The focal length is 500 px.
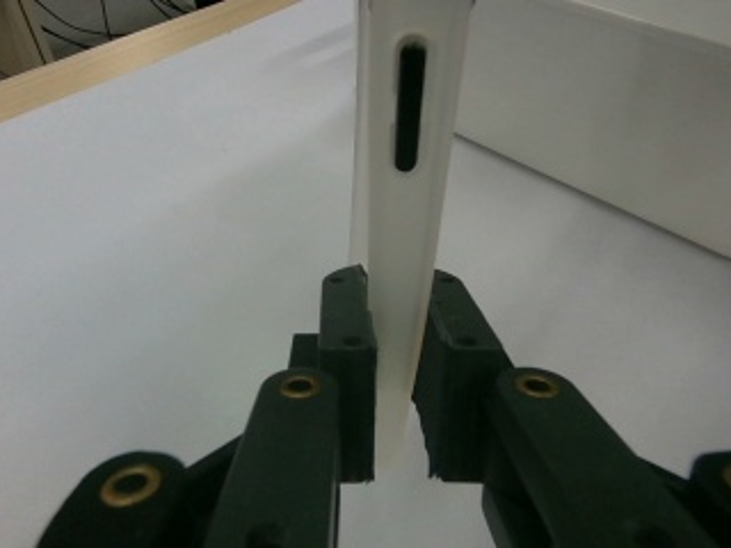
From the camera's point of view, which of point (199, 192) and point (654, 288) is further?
point (199, 192)

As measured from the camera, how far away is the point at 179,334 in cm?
20.9

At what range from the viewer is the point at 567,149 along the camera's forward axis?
0.27 metres

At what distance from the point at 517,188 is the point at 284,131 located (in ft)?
0.49

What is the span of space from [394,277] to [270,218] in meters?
0.19

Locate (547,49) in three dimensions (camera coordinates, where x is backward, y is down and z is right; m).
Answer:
(-0.246, -0.111, 0.089)

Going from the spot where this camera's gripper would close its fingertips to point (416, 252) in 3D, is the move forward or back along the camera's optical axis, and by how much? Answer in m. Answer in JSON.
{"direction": "back", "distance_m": 0.036}

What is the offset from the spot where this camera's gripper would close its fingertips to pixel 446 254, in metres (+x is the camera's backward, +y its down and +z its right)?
(-0.137, -0.017, 0.035)

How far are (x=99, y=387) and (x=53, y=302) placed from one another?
0.173 feet

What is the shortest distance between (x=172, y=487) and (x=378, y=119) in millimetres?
52

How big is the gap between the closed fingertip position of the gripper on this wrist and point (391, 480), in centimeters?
9.0

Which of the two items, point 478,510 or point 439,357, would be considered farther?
point 478,510

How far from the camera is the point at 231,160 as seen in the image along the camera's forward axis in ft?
0.96

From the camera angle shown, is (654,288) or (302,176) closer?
(654,288)

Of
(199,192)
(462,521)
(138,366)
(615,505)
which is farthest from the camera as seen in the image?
(199,192)

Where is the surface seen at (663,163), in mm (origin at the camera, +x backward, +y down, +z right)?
(-244, -54, 144)

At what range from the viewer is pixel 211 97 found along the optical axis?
1.115 feet

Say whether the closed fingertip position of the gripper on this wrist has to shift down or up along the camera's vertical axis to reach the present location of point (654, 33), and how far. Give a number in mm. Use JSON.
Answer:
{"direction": "up", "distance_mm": 110}

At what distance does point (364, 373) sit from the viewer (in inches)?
3.06

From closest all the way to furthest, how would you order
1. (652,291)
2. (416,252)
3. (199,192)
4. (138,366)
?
1. (416,252)
2. (138,366)
3. (652,291)
4. (199,192)

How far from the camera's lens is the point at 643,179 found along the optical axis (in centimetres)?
25.5

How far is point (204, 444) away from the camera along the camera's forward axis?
17.8 centimetres

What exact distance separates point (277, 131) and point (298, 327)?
155 millimetres

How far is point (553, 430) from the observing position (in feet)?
0.20

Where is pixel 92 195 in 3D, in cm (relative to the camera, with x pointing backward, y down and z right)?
(-26.4, -4.3, -14.9)

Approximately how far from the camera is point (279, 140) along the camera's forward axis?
12.21 inches

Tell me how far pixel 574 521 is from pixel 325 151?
0.910 feet
